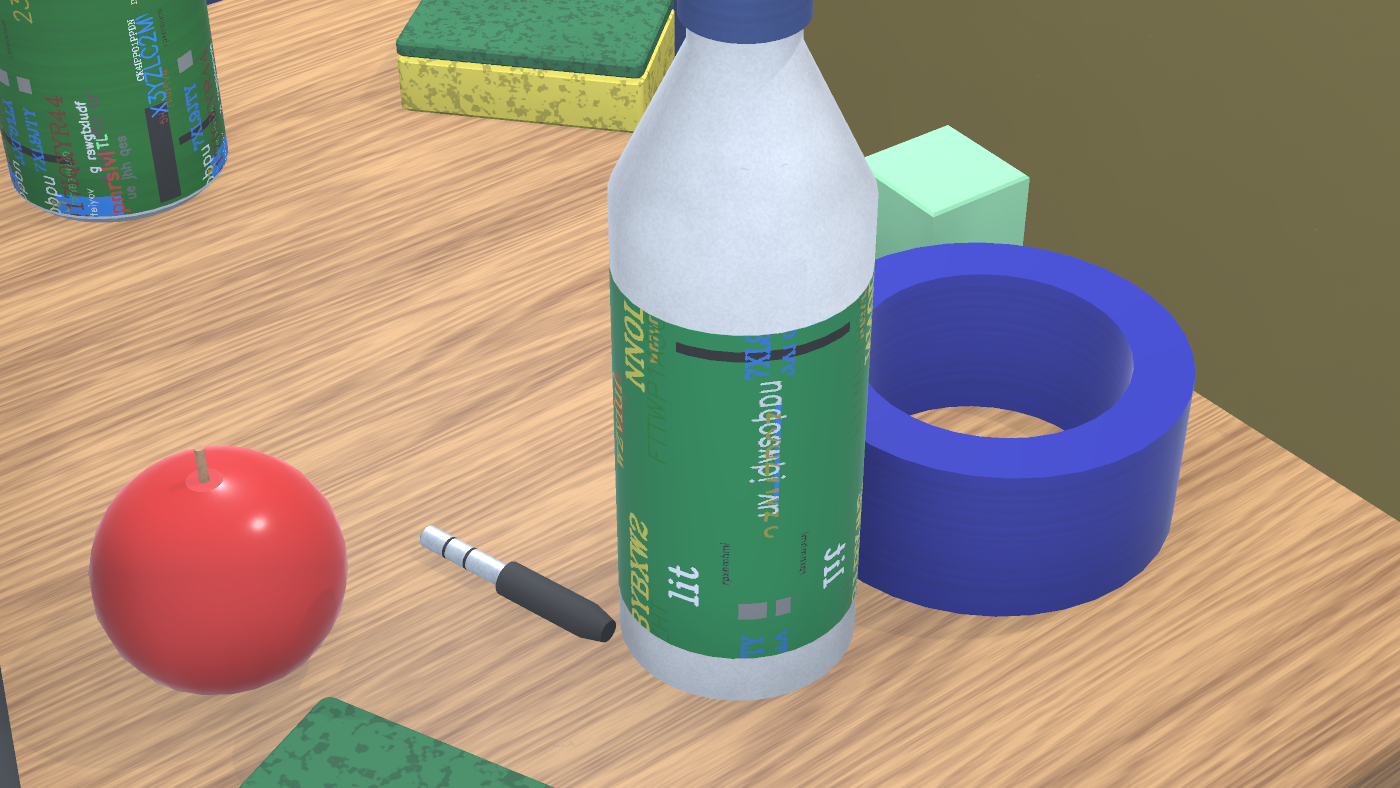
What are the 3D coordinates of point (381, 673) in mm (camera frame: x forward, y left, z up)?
(589, 83, -73)

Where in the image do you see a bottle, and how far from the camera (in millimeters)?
(740, 359), 515 millimeters

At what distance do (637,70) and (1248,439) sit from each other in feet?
0.835

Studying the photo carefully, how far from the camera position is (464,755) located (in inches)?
20.96

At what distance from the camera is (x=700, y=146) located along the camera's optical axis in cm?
49.6

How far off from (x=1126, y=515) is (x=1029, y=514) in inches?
1.22

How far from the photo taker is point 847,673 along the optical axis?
0.589 m

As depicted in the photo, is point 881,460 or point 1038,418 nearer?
point 881,460

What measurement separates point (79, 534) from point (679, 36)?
2.241 metres

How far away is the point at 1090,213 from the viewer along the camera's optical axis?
0.991 m

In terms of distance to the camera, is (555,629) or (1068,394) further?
(1068,394)

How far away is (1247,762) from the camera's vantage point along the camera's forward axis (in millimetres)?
564

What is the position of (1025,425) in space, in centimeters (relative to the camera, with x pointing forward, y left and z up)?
(67.2, -9.7, -0.9)

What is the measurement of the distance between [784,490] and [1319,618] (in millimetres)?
164

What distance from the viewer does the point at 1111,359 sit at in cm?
63.8

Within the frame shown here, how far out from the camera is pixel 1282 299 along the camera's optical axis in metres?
0.917

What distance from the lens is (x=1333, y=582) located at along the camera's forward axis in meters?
0.617

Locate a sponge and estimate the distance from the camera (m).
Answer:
[537, 60], 0.794 m

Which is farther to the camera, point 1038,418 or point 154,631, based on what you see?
point 1038,418
